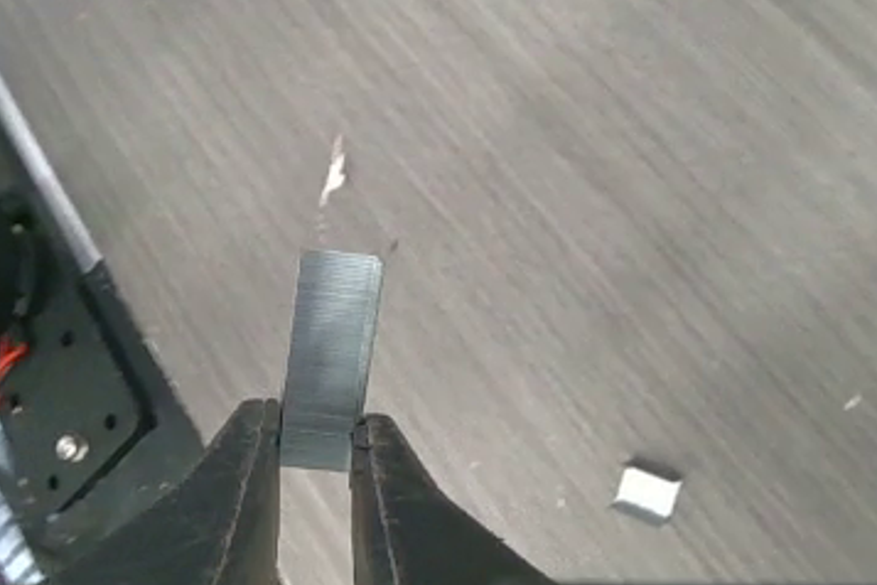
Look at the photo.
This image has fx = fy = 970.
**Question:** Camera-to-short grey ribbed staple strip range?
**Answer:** 14.5 centimetres.

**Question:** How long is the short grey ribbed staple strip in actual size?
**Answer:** 3.3 centimetres.

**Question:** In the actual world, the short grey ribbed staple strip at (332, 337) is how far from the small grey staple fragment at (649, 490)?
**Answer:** 14.4 centimetres.

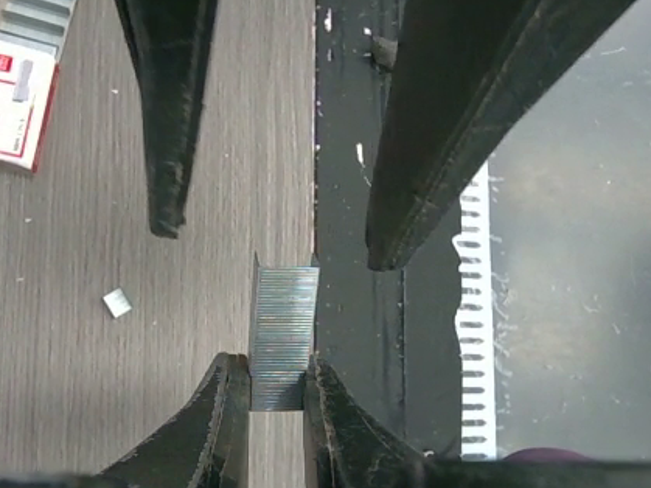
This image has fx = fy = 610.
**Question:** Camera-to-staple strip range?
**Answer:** 12.7 centimetres.

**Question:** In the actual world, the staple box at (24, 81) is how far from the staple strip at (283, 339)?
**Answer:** 29.7 centimetres.

